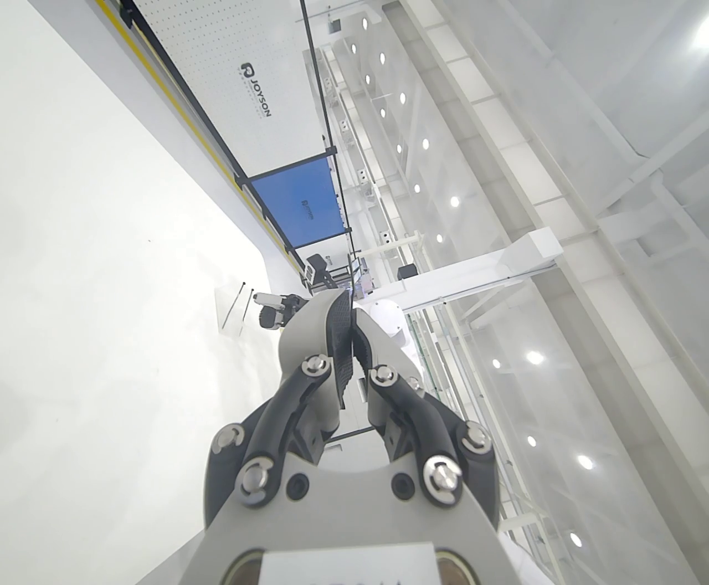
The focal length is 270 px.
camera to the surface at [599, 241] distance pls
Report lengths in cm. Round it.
223 cm
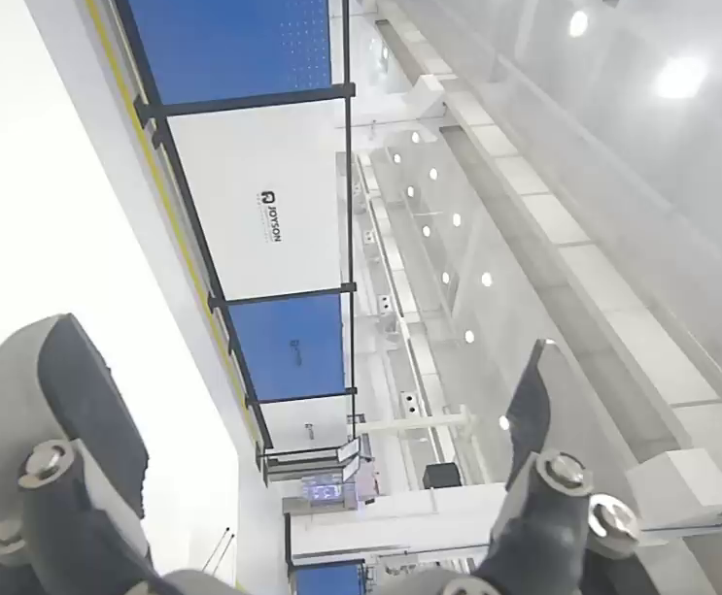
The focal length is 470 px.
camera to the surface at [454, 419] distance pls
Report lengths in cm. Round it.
531 cm
